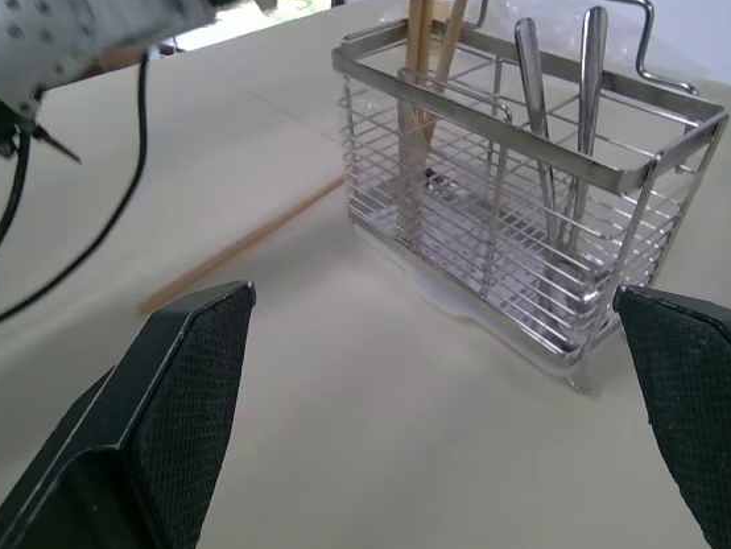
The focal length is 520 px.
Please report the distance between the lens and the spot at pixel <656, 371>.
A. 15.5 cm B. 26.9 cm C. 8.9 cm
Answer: C. 8.9 cm
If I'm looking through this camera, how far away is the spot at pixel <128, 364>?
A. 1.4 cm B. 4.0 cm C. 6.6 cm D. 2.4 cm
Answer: C. 6.6 cm
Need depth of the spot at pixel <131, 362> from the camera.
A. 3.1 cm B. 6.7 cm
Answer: B. 6.7 cm
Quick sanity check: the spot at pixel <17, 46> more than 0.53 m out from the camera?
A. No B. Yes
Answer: A. No
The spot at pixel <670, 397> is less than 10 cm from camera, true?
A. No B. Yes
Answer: B. Yes
